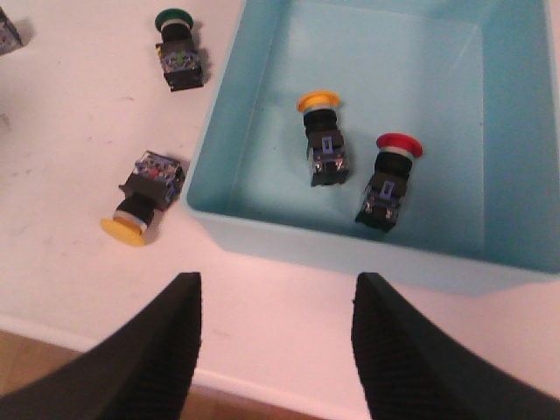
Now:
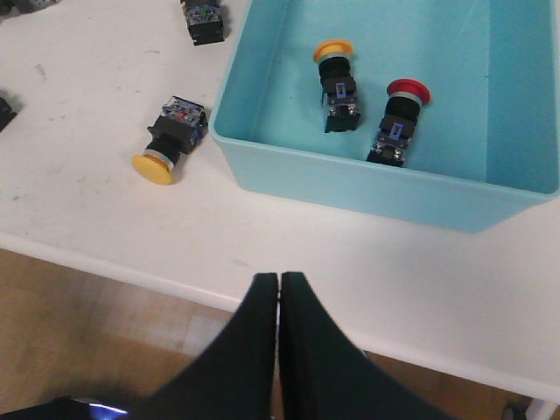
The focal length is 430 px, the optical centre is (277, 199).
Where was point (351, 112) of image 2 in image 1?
[338, 168]
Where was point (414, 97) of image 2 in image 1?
[405, 152]
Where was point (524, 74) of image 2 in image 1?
[522, 129]
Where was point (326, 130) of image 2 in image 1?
[313, 184]
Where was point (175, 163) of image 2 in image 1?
[149, 223]
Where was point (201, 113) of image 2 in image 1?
[178, 168]
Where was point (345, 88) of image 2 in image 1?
[331, 143]
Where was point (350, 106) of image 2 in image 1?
[337, 162]
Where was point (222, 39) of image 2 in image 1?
[201, 85]
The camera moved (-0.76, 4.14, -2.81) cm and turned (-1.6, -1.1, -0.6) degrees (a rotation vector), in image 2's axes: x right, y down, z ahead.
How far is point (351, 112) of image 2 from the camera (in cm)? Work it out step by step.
In image 1: (338, 168)
Lens distortion: small
Without the rotation = (338, 168) rotated by (1.6, 1.1, 0.6) degrees = (347, 156)
Disparity in y = 156 - 112 = 44 px
Pixels from centre = 156 - 199 = -43 px
Depth = (focal length · move down - pixels from centre · move ahead) / disparity = (430 · 4.14 - (-43) · (-2.81)) / 44 = (1780.2 - 120.83) / 44 = 1659.37 / 44 = 37.7 cm
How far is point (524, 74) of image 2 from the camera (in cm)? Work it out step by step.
In image 1: (522, 129)
Lens distortion: small
Without the rotation = (522, 129) rotated by (1.6, 1.1, 0.6) degrees = (535, 118)
Disparity in y = 118 - 74 = 44 px
Pixels from centre = 118 - 199 = -81 px
Depth = (focal length · move down - pixels from centre · move ahead) / disparity = (430 · 4.14 - (-81) · (-2.81)) / 44 = (1780.2 - 227.61) / 44 = 1552.59 / 44 = 35.3 cm
